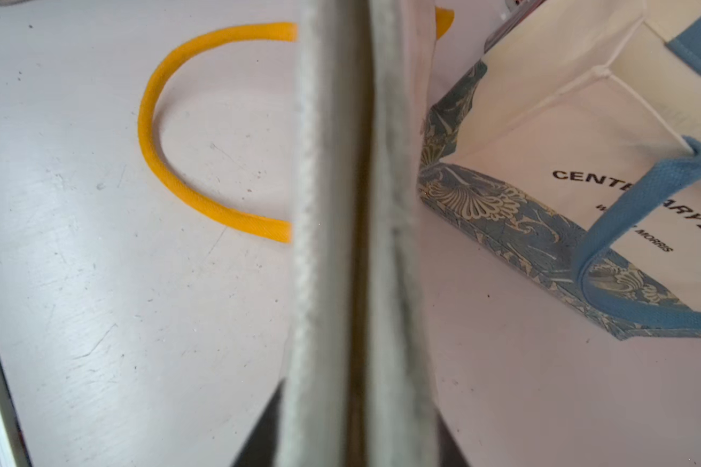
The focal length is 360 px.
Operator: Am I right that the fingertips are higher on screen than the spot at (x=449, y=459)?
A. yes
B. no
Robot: A.
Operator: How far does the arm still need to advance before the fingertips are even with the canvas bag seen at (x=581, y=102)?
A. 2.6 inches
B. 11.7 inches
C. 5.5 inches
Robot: C.
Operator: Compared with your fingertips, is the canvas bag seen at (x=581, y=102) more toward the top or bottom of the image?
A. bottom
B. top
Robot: B.
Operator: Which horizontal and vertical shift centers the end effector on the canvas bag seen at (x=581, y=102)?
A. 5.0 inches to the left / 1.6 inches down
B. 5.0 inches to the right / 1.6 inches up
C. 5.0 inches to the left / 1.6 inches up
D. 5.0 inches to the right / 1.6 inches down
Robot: B.
